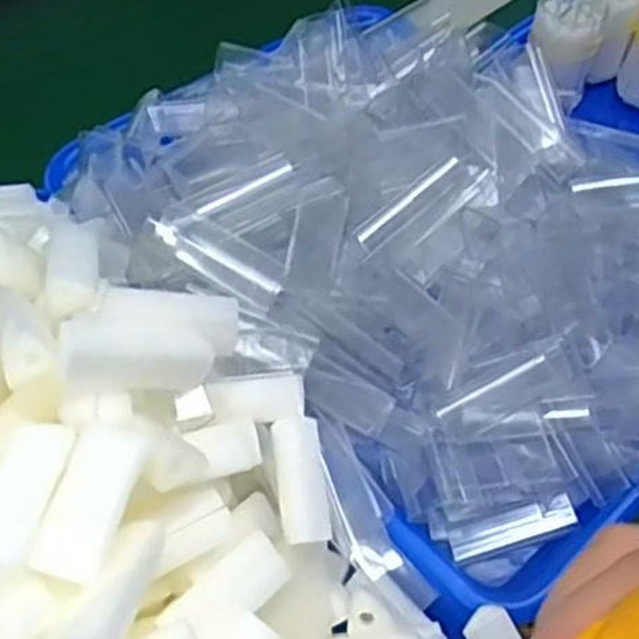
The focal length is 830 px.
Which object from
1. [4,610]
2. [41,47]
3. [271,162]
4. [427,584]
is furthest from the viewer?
[41,47]

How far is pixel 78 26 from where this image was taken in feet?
6.601

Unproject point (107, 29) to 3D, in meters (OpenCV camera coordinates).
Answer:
(-0.492, -0.678, 2.034)

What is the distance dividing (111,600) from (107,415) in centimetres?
5.8

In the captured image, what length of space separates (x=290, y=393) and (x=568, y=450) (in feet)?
0.404

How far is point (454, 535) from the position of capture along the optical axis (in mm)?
341

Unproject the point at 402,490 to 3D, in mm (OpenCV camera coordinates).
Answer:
(35, 72, 342)

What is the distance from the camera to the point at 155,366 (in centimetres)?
27.4

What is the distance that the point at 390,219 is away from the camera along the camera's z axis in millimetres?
346

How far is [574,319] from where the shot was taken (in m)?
0.359

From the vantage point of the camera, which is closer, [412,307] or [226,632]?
[226,632]

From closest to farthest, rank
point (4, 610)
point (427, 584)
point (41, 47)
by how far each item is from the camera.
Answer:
point (4, 610), point (427, 584), point (41, 47)

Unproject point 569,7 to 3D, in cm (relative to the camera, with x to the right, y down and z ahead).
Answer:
(14.4, -17.9, 47.2)

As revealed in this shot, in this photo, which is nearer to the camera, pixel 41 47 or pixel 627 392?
pixel 627 392

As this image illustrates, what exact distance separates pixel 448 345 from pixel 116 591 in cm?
16.8

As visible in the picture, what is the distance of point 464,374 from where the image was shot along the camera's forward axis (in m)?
0.344

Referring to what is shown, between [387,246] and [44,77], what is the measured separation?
1.858 meters

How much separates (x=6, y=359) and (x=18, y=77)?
1890 mm

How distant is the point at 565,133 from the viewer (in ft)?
1.280

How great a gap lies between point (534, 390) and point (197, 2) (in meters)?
1.916

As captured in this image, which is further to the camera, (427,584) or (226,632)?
(427,584)

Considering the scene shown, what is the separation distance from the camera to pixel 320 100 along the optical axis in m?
0.389

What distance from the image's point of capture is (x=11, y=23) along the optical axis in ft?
6.359
